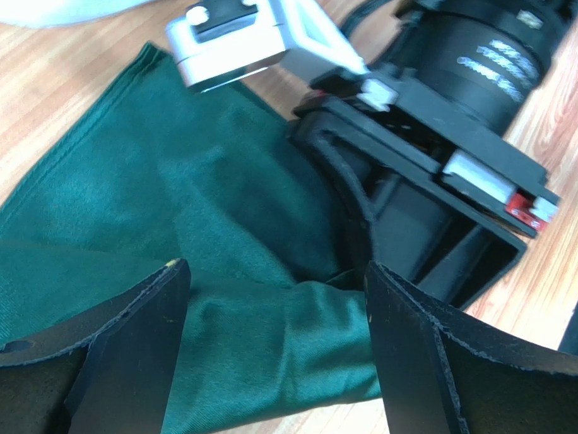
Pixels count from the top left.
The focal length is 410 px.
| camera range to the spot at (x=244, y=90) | 226 millimeters |
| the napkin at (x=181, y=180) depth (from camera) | 204 millimeters |
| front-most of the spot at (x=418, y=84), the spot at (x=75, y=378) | the spot at (x=75, y=378) |
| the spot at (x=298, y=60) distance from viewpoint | 148 millimeters |
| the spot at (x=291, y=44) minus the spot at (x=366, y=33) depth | -127 millimeters |
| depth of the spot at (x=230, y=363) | 159 millimeters |
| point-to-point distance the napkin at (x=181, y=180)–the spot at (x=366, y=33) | 155 millimeters |
